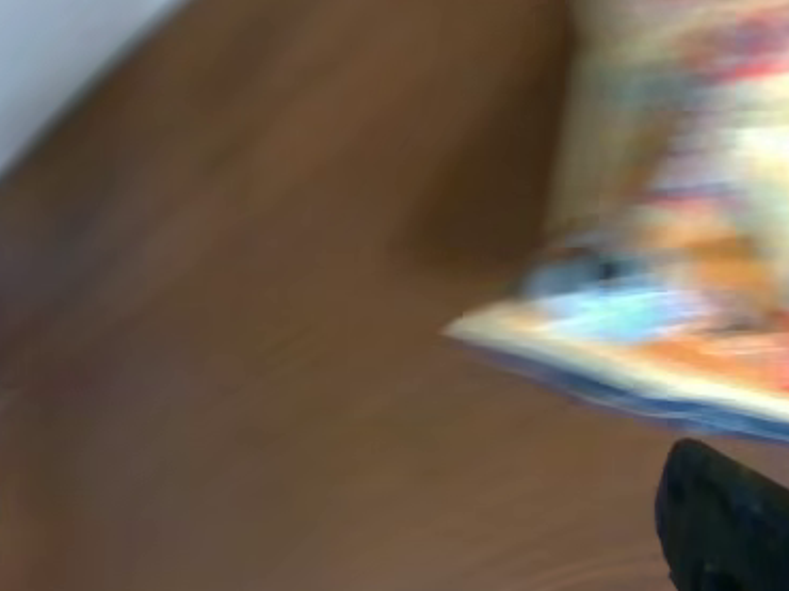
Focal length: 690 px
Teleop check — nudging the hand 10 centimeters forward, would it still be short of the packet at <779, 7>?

Yes.

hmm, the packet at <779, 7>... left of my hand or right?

right

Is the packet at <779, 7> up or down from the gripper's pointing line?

Up.

